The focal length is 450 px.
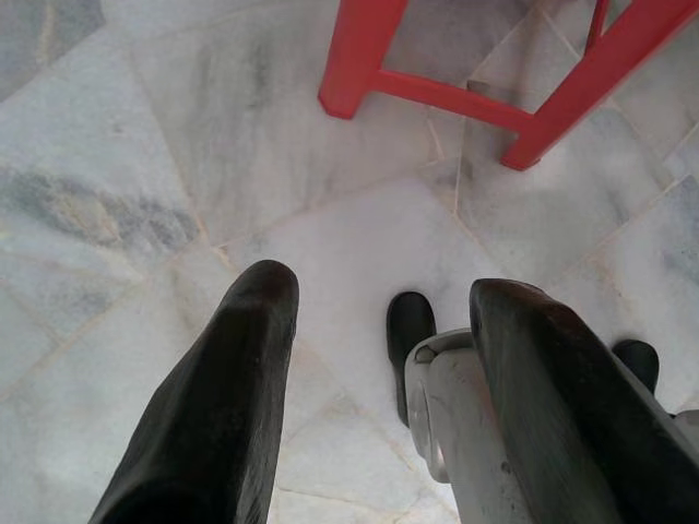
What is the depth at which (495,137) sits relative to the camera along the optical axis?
665mm

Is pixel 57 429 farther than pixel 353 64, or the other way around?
pixel 57 429

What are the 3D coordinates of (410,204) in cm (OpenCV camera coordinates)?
(8.5, -8.5, 65.3)

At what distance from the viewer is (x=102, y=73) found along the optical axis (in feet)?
2.10

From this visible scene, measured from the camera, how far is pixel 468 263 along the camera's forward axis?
65.5 cm

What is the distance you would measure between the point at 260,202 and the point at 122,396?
334mm

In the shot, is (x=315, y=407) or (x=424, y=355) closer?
(x=424, y=355)

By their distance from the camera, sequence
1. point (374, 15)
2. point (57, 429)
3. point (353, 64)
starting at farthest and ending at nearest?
point (57, 429) > point (353, 64) > point (374, 15)

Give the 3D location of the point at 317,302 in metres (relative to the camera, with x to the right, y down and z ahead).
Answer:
(-0.050, 0.058, 0.639)

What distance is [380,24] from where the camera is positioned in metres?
0.44

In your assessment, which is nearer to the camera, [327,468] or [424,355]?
[424,355]

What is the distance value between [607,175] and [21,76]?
2.879 feet

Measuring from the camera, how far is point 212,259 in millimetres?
633

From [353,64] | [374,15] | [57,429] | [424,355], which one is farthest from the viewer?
[57,429]

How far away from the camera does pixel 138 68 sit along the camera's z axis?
64.2 cm

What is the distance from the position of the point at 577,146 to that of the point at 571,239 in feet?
0.47

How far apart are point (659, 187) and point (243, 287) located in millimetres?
785

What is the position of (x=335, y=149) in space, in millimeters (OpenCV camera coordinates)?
(-24, -166, 649)

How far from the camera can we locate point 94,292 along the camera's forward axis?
0.62 metres

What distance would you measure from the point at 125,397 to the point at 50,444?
11.8 centimetres

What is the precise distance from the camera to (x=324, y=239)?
643 millimetres

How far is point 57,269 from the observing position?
0.62 m

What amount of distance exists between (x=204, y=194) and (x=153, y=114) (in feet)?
0.46
